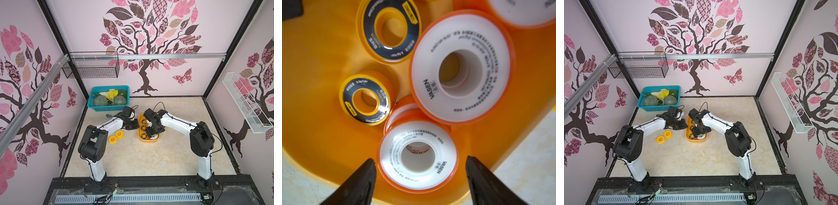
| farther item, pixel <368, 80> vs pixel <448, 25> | Pixel <368, 80>. |
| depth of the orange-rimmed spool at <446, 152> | 0.103 metres. |
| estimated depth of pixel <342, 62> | 0.116 metres. |
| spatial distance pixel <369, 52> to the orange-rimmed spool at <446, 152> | 0.111 metres. |
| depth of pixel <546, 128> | 0.151 metres. |
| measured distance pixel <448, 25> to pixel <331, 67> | 0.107 metres. |
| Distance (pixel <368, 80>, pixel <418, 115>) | 0.061 metres. |
